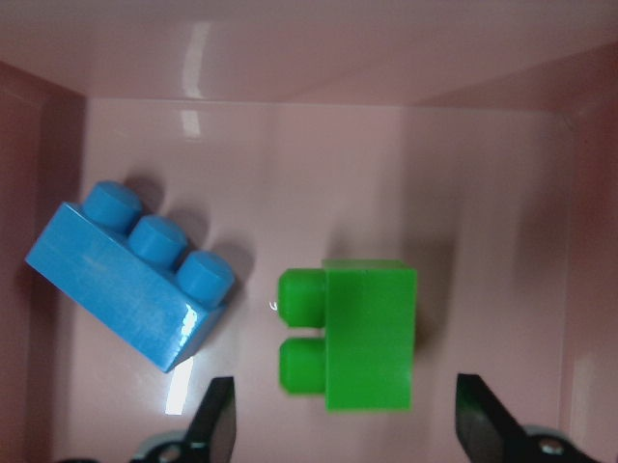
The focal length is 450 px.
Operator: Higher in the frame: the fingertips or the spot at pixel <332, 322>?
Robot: In the frame, the spot at pixel <332, 322> appears higher than the fingertips.
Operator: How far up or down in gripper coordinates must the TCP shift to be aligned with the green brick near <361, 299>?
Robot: The gripper should go 2.5 cm up.
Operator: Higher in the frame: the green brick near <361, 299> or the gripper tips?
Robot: The green brick near <361, 299> is higher in the frame.
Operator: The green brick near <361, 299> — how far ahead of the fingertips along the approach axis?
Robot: 3.3 cm from the fingertips.
